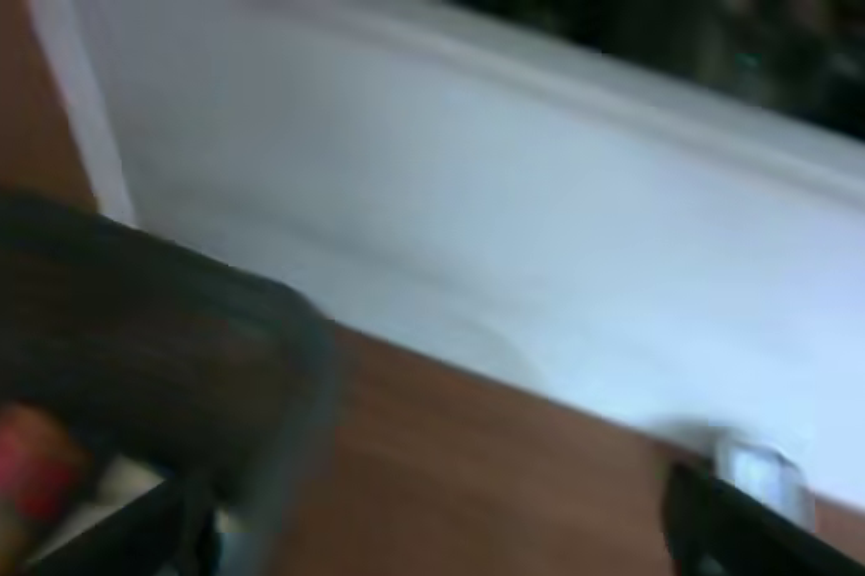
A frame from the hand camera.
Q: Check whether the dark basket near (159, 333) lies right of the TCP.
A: No.
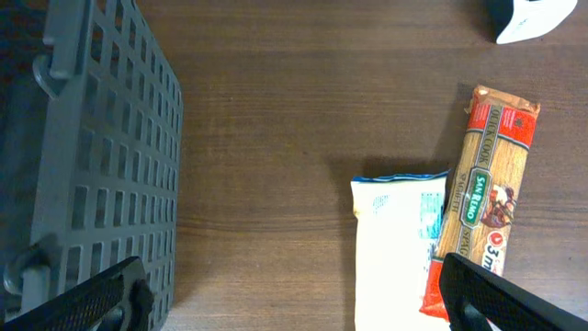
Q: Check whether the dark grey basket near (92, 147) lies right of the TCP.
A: No.
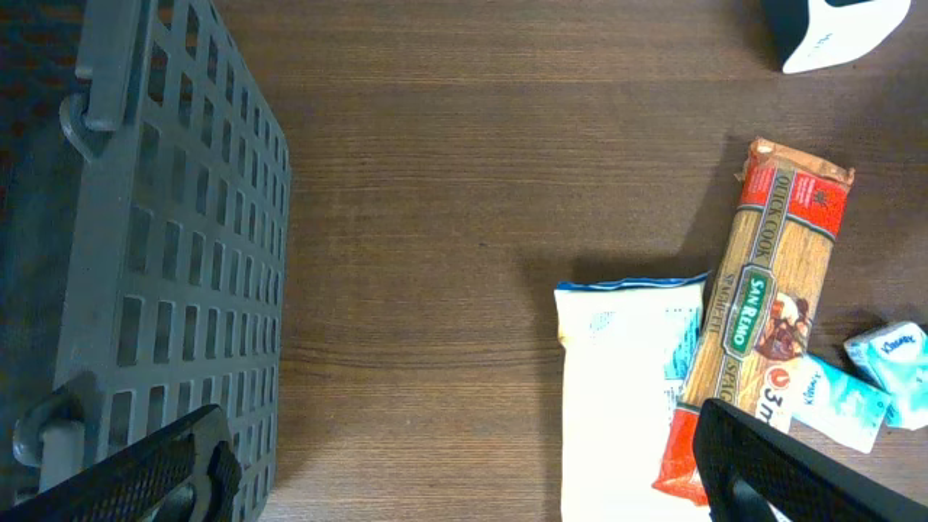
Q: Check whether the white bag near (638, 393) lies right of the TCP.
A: Yes.
